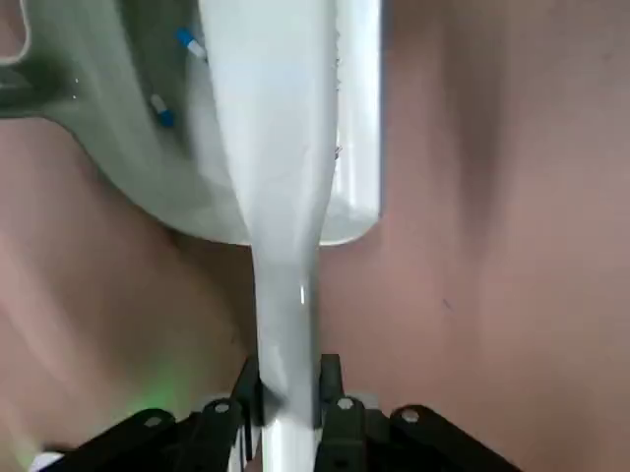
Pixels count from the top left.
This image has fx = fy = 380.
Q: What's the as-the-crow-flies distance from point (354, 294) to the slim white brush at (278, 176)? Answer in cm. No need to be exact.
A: 21 cm or so.
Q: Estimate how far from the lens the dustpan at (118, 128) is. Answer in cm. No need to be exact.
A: Roughly 23 cm.
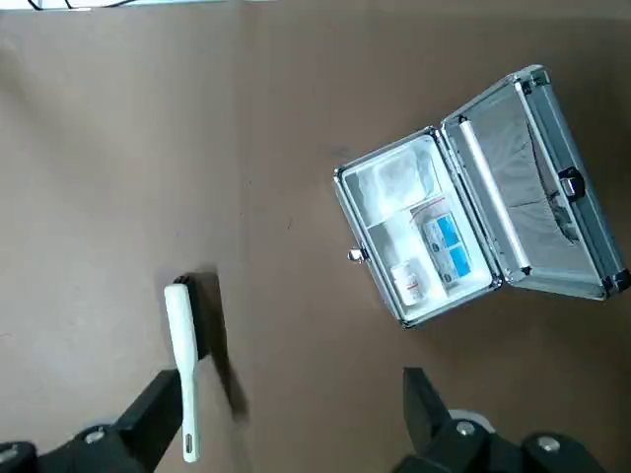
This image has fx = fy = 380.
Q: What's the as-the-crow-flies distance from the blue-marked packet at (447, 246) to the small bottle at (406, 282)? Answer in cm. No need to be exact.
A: 8 cm or so.
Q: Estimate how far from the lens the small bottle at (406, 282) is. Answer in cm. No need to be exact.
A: Roughly 55 cm.
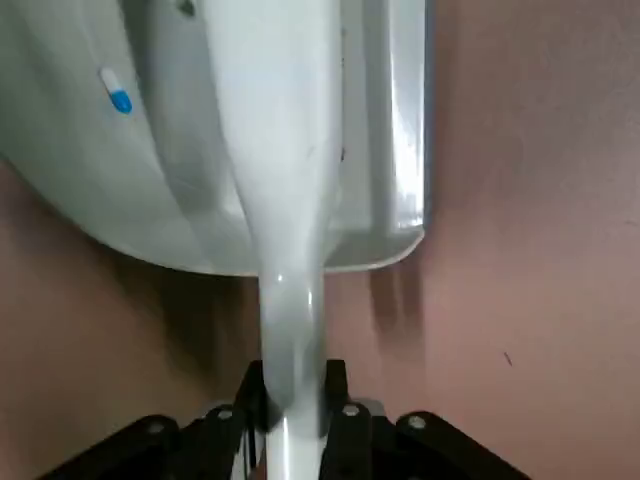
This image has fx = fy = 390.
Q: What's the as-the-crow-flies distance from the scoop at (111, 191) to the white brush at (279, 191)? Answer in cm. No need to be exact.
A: 9 cm or so.
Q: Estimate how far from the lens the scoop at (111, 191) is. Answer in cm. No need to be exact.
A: Roughly 16 cm.
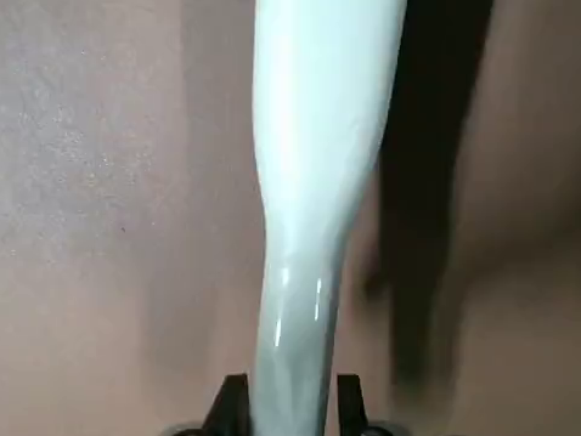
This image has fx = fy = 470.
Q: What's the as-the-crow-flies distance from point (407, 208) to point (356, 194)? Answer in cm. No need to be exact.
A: 6 cm or so.
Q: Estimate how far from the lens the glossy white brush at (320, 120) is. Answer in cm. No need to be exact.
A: Roughly 13 cm.
